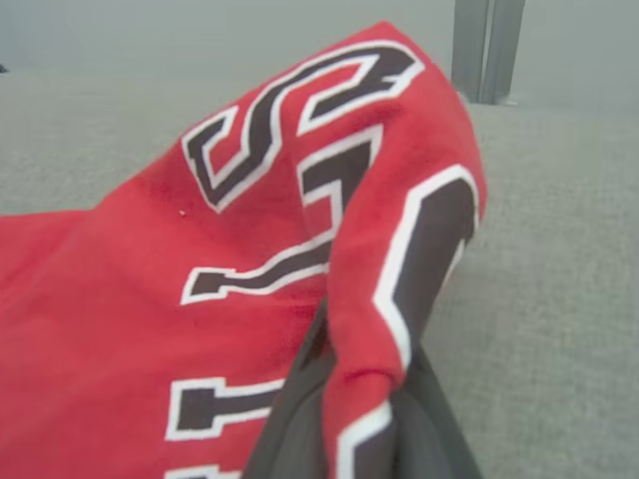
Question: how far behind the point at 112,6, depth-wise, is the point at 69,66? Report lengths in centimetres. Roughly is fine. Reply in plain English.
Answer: 14 cm more distance.

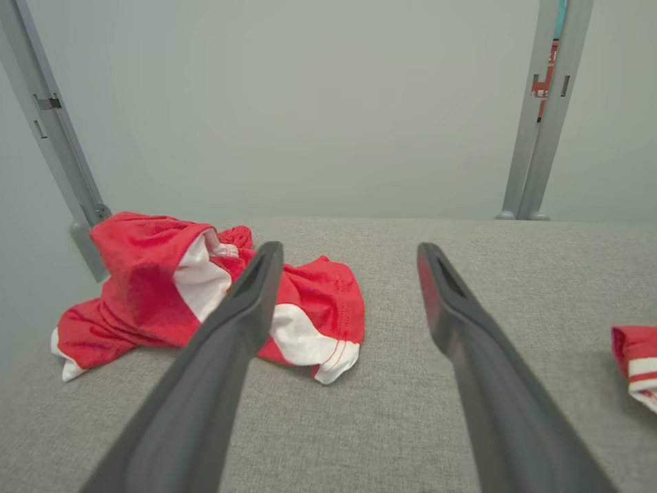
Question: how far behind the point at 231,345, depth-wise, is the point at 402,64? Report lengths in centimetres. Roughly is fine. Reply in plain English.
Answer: 50 cm more distance.

